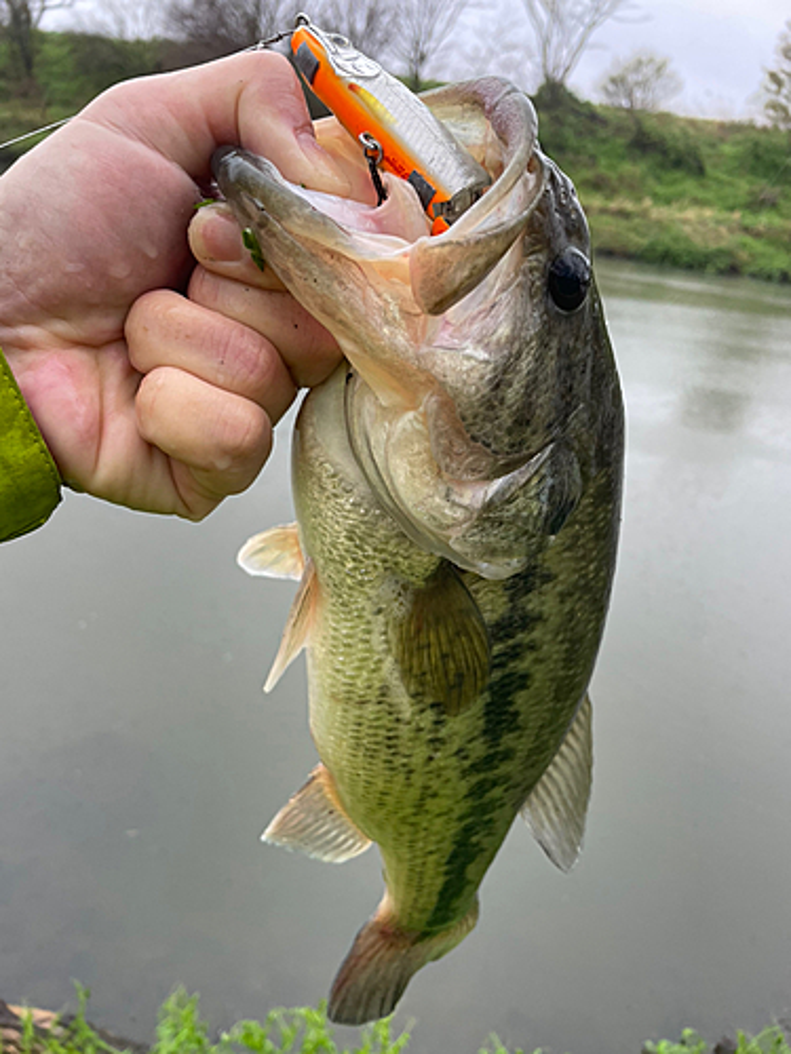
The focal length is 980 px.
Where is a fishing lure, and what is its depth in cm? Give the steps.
Position in the image: (389, 123)
Edge pixels: (296, 22), (469, 207)
Apparent size = √((469 − 296)² + (207 − 22)²) = 253 px
Actual size ≈ 7.0 cm
Depth = focal length × actual size / apparent size = 980 × 7.0 / 253 = 27.1 cm
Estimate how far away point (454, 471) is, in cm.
29.7
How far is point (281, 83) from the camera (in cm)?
29.4
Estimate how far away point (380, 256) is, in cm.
26.2
